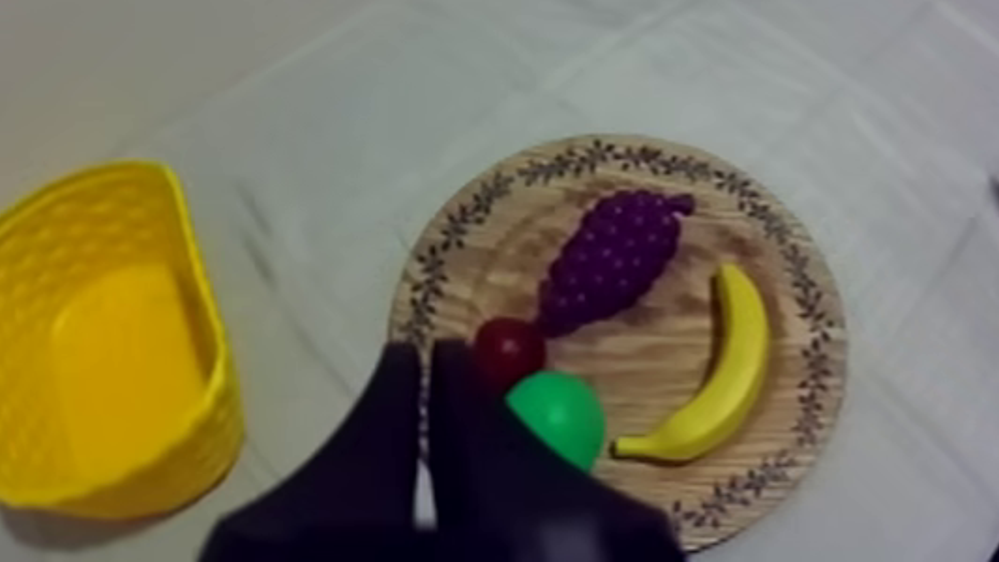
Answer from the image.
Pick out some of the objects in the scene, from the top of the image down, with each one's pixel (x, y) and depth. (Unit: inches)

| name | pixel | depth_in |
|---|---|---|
| purple grape bunch | [623, 244] | 18.5 |
| round wooden plate | [486, 253] | 21.0 |
| red ball | [506, 351] | 17.6 |
| yellow banana | [726, 399] | 16.2 |
| green ball | [561, 409] | 15.8 |

